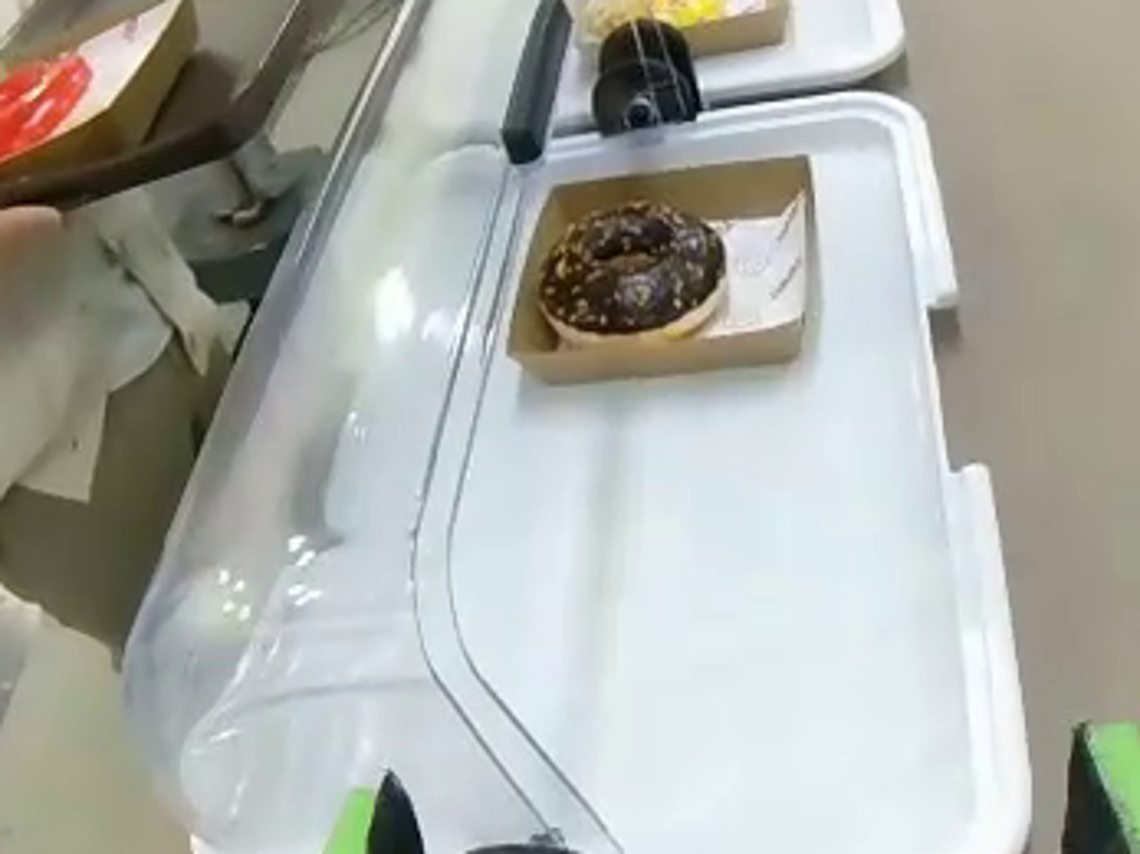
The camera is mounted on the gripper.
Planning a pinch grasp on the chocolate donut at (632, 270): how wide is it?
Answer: approx. 9.0 cm
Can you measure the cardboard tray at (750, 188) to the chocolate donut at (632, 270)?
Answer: approx. 8.9 cm
